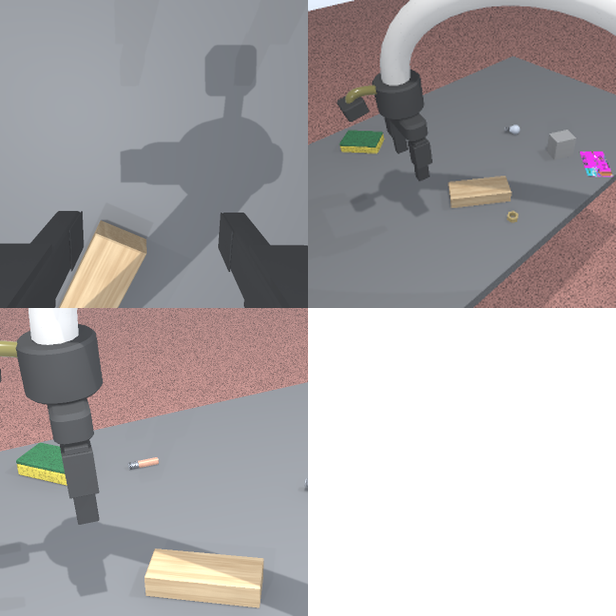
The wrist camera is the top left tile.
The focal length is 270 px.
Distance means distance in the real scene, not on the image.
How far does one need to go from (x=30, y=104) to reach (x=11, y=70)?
0.104 feet

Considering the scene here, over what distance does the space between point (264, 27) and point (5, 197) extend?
0.281m

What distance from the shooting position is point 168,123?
246 millimetres

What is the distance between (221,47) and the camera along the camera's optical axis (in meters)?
0.233

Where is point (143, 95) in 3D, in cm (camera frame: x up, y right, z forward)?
(5.2, -1.0, 24.0)

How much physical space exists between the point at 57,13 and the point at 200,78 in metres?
0.131

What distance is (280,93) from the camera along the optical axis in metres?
0.243

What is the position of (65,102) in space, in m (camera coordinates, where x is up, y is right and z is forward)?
(0.046, -0.078, 0.240)

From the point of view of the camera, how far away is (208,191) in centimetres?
26.3

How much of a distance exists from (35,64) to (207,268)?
257mm

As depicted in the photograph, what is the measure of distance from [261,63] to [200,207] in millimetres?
145

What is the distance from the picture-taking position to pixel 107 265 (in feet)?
0.808

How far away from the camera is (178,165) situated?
0.839ft

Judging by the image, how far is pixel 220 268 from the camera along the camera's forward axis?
0.282 meters

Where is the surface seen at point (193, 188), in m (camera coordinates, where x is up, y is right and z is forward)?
(-0.033, 0.039, 0.261)

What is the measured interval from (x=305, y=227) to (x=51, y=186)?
257 millimetres

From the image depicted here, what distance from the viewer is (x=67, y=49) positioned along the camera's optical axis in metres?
0.230

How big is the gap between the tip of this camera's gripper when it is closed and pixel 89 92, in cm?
14.3

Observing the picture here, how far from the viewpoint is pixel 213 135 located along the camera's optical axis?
250 millimetres
